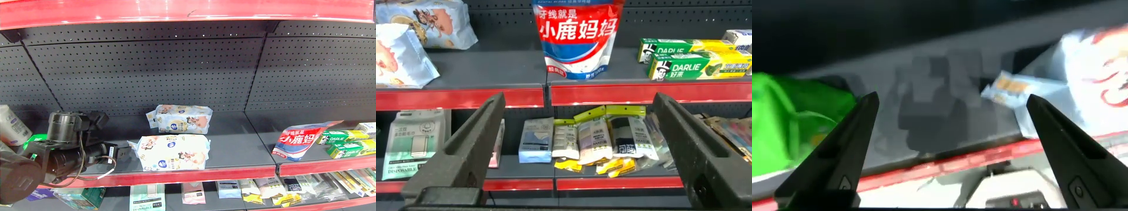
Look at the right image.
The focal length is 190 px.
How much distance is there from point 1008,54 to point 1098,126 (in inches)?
5.61

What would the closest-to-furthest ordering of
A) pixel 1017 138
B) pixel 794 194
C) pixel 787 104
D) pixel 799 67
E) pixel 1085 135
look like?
1. pixel 794 194
2. pixel 1085 135
3. pixel 787 104
4. pixel 1017 138
5. pixel 799 67

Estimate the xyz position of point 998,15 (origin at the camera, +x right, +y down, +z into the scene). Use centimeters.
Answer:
(7.8, -12.5, 25.5)

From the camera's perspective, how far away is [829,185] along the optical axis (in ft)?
0.226

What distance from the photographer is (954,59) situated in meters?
0.248

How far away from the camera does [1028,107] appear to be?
0.128 metres

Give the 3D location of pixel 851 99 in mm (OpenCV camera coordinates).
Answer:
(-102, -11, 224)

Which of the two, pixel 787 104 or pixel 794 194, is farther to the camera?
pixel 787 104

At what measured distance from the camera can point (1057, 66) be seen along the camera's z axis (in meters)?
0.135

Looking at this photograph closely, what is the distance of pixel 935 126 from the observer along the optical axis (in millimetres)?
234

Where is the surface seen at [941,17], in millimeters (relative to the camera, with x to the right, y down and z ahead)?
(2, -123, 260)

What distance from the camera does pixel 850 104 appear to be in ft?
0.722

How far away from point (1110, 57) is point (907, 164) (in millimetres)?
205

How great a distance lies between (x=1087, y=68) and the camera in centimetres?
12.5

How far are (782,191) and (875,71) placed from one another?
20.5cm

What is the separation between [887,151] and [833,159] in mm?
159

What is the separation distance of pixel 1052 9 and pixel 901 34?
0.654ft

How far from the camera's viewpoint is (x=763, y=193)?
0.231m

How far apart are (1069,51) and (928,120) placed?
0.510ft

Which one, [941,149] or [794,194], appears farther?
[941,149]

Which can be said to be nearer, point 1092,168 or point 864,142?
point 1092,168

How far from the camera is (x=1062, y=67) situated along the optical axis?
130mm

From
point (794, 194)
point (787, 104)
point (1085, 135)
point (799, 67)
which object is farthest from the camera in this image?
point (799, 67)
